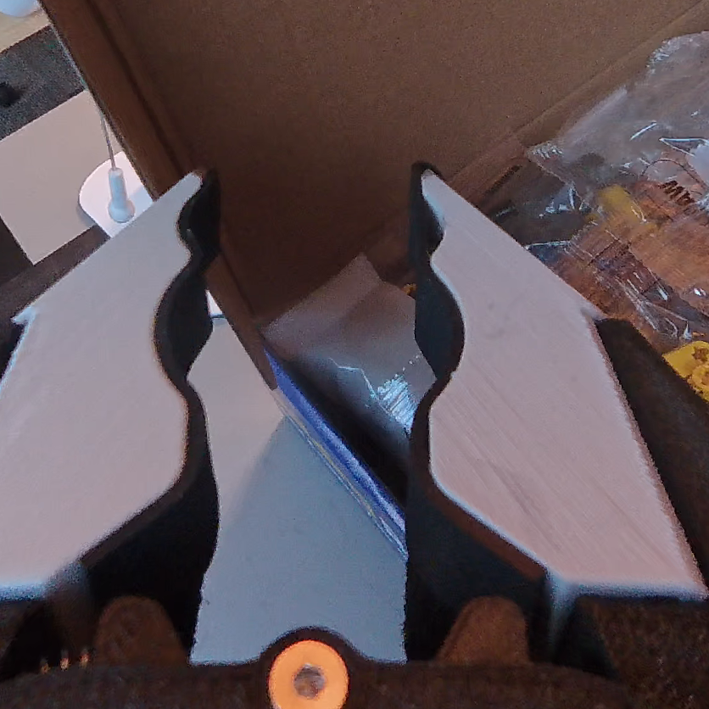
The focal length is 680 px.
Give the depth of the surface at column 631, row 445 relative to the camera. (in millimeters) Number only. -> 81
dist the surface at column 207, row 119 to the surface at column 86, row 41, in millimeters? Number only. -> 37
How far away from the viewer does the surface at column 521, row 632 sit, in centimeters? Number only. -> 6.4
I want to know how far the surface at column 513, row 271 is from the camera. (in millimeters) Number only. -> 106
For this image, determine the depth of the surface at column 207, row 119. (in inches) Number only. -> 6.5
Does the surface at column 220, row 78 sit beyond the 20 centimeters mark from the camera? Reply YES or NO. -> NO
